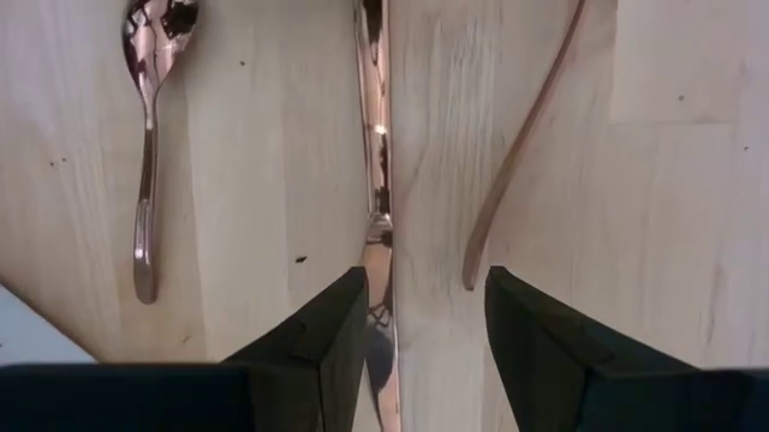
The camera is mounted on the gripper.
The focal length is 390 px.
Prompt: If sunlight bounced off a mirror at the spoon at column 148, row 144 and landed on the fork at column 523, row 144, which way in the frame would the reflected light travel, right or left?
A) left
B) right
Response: B)

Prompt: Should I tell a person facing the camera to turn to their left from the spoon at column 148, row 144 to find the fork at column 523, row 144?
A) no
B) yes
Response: B)

